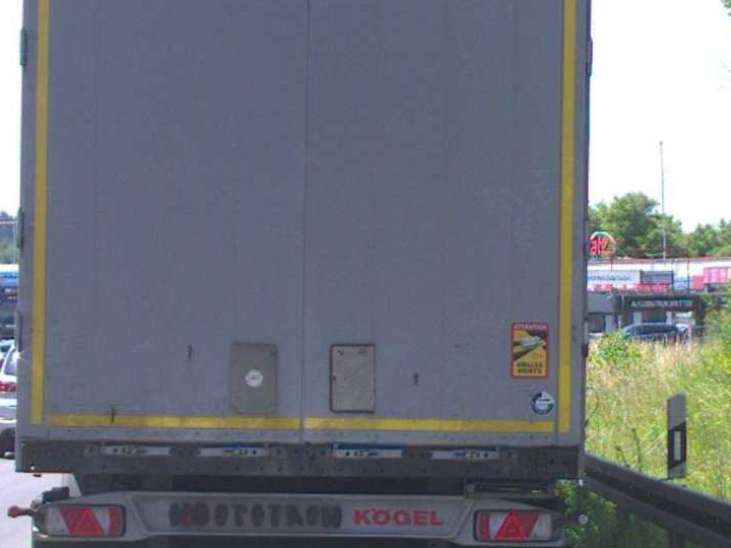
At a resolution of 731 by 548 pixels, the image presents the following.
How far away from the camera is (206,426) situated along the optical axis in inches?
599

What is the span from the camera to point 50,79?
49.0 feet

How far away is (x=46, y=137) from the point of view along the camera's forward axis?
15.0 m

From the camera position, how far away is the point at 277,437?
50.0 feet

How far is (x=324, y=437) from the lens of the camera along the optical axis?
15240 mm

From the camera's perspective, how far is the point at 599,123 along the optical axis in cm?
1530

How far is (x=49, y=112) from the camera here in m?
14.9
